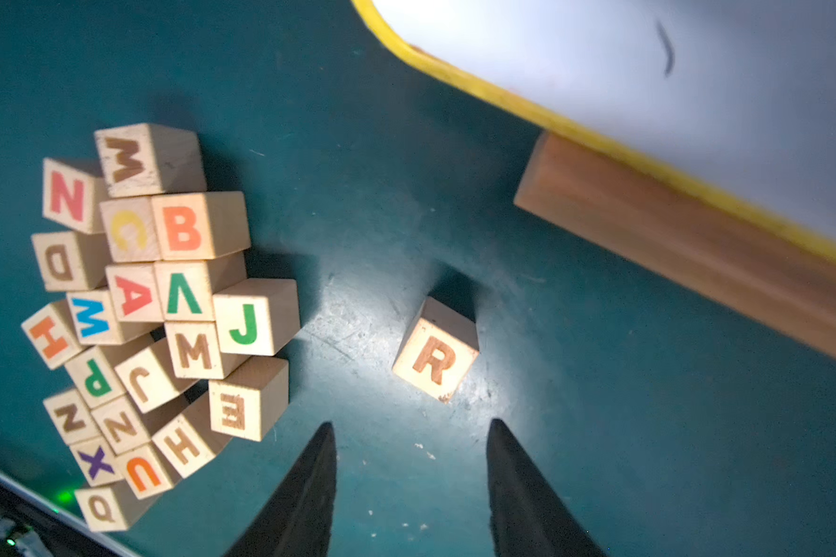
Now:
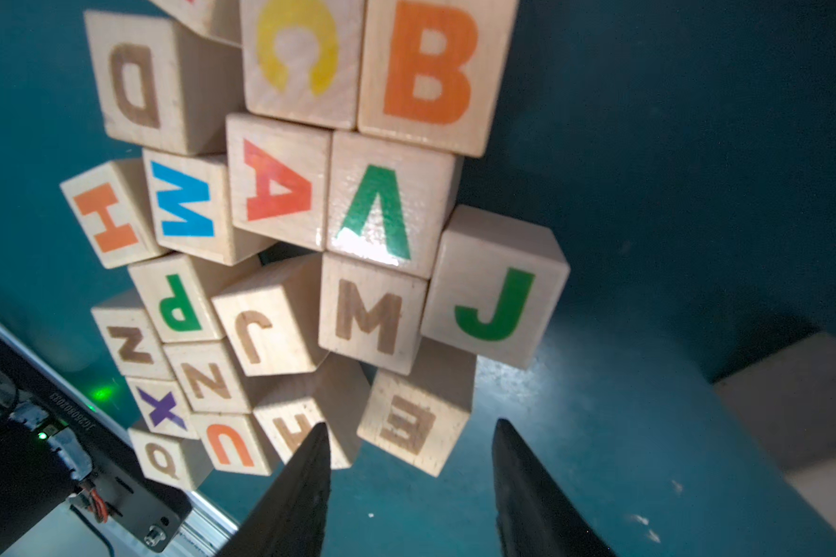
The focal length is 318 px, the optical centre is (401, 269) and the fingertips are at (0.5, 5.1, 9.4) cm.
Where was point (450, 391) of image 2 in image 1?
[251, 382]
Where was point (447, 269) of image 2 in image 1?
[219, 313]
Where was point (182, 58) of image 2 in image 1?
[80, 246]
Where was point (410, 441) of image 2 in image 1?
[238, 421]
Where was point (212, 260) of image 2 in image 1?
[110, 344]
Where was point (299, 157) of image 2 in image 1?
[141, 277]
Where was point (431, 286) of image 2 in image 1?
[216, 324]
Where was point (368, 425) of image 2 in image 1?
[214, 420]
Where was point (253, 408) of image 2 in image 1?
[151, 436]
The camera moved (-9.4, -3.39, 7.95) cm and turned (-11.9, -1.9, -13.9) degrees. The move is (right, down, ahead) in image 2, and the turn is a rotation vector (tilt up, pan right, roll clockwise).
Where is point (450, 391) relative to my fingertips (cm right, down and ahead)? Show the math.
In image 1: (251, 382)
Lens distortion: small
With the camera's turn undone = (251, 382) rotated by (11.9, 1.9, 13.9) degrees = (255, 276)
Disparity in x = 255 - 450 = -195 px
Pixels from centre = 255 - 401 = -146 px
Depth = (focal length * move right - pixels from centre * move ahead) / disparity = (318 * (-9.4) - (-146) * 7.95) / (-195) = (-2989.2 - (-1160.7)) / (-195) = -1828.5 / (-195) = 9.4 cm
Right of the camera: about 1.4 cm
Down from the camera: about 3.4 cm
From the fingertips = (right, down, depth) - fingertips = (1.4, 3.4, 9.4) - (0.5, 5.1, 9.4) = (0.9, -1.7, 0.0) cm
Between the fingers? maybe
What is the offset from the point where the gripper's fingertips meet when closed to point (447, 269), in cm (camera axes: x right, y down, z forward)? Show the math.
In image 1: (219, 313)
Lens distortion: small
With the camera's turn undone = (219, 313) rotated by (11.9, 1.9, 13.9) degrees = (234, 204)
Disparity in x = 234 - 447 = -213 px
Pixels from centre = 234 - 401 = -167 px
Depth = (focal length * move right - pixels from centre * move ahead) / disparity = (318 * (-9.4) - (-167) * 7.95) / (-213) = (-2989.2 - (-1327.65)) / (-213) = -1661.55 / (-213) = 7.8 cm
Right of the camera = (x - centre x) * depth / focal length = (447 - 401) * 7.8 / 318 = 1.1 cm
Down from the camera = (y - centre y) * depth / focal length = (269 - 269) * 7.8 / 318 = 0.0 cm
From the fingertips = (right, down, depth) - fingertips = (1.1, 0.0, 7.8) - (0.5, 5.1, 9.4) = (0.6, -5.1, -1.6) cm
Between the fingers? no
